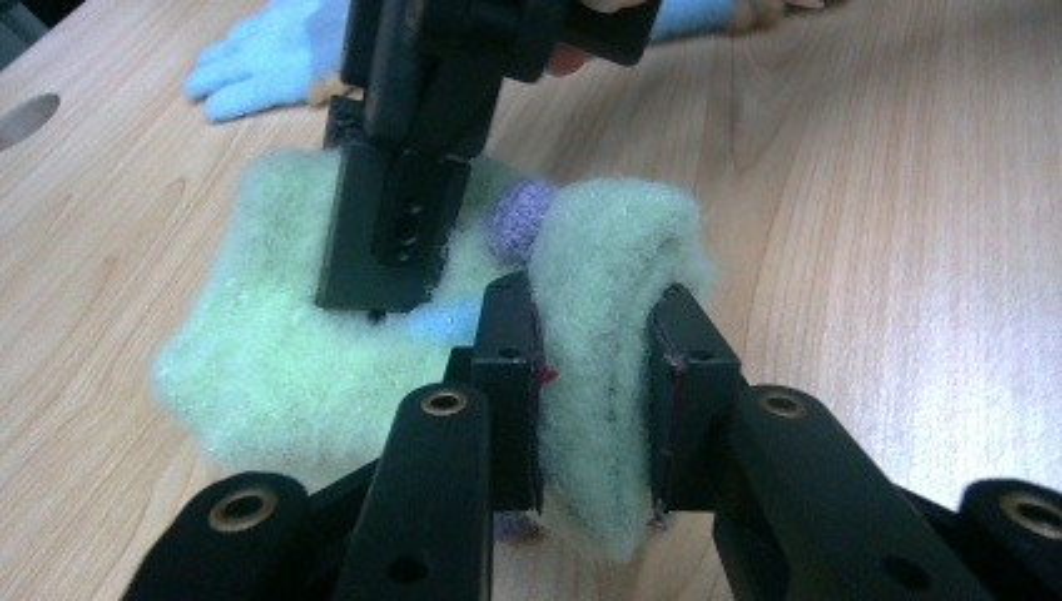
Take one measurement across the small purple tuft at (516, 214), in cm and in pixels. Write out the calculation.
True span ≈ 1.6 cm
Edges: (500, 256), (531, 179)
Apparent span = √((531 - 500)² + (256 - 179)²) = 83 px
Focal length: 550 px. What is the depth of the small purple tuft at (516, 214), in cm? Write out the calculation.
Depth = focal length · true span / apparent span = 550 · 1.6 / 83 = 10.6 cm
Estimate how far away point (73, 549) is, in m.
0.146
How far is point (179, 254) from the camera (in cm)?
20.4
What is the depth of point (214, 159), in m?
0.234
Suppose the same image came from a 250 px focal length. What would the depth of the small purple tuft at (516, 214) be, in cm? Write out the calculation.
Depth = focal length · true span / apparent span = 250 · 1.6 / 83 = 4.8 cm
